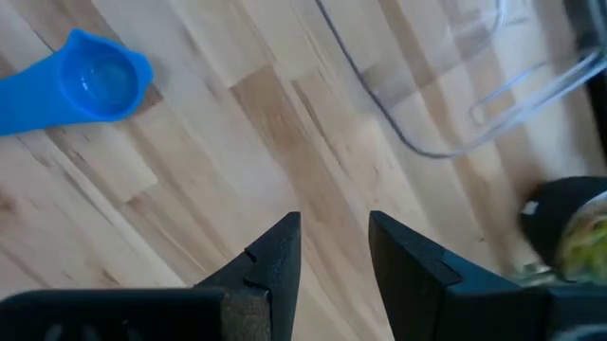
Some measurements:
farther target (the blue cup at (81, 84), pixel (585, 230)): pixel (585, 230)
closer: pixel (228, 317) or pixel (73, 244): pixel (228, 317)
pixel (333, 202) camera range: 28 cm
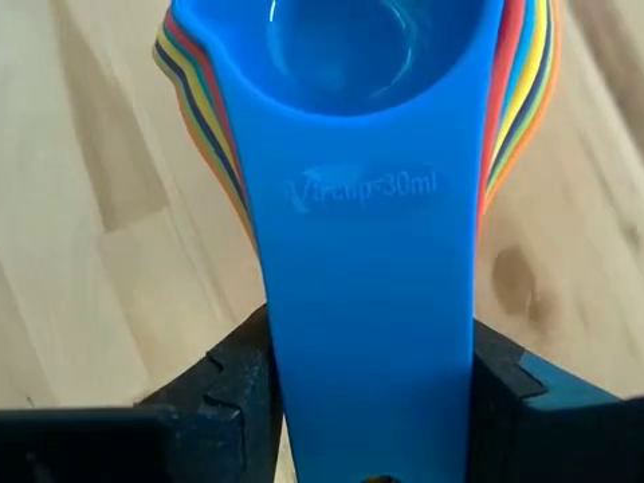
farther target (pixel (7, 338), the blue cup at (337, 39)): pixel (7, 338)
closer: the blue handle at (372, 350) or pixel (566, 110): the blue handle at (372, 350)
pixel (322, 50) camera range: 8 cm
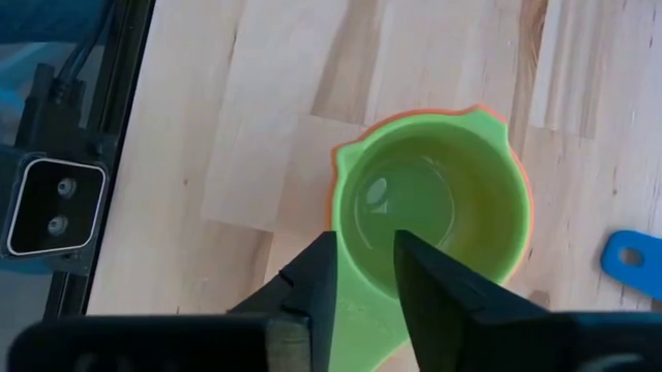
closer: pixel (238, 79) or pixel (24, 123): pixel (24, 123)
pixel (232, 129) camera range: 19 cm
